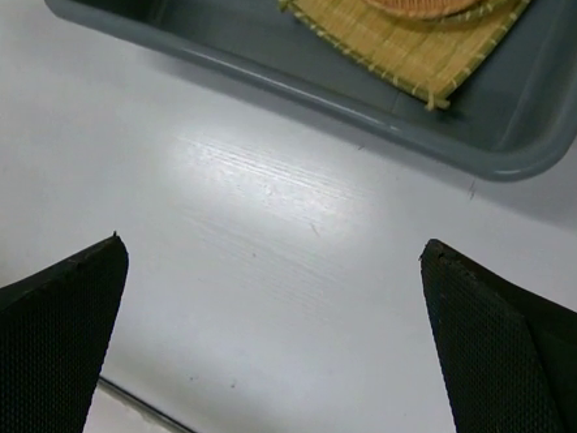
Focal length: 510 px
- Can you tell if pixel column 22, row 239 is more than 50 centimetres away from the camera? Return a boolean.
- True
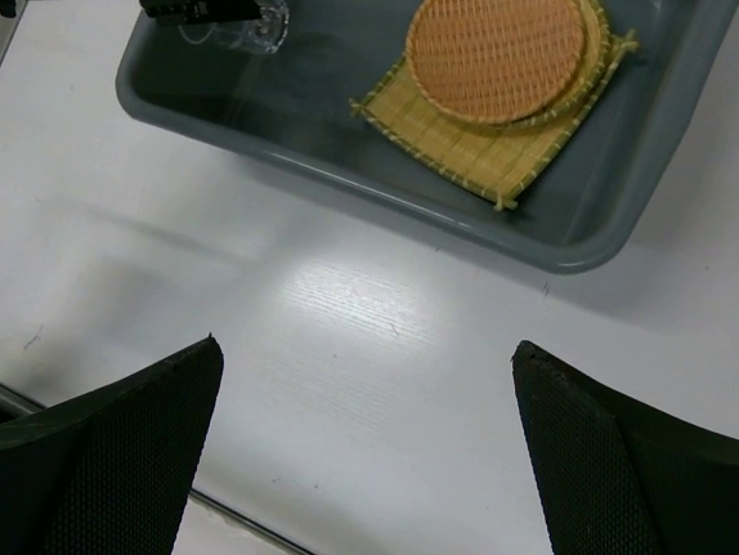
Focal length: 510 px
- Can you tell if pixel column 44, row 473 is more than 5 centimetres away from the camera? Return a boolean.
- True
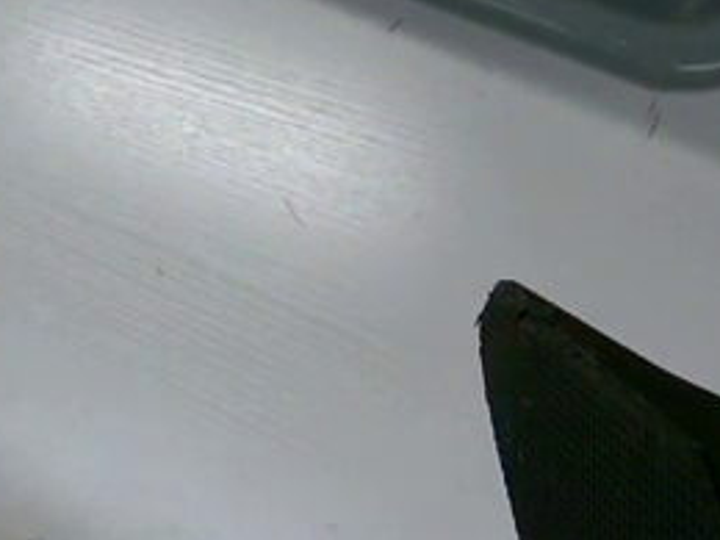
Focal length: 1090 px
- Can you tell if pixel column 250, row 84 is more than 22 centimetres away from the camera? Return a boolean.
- True
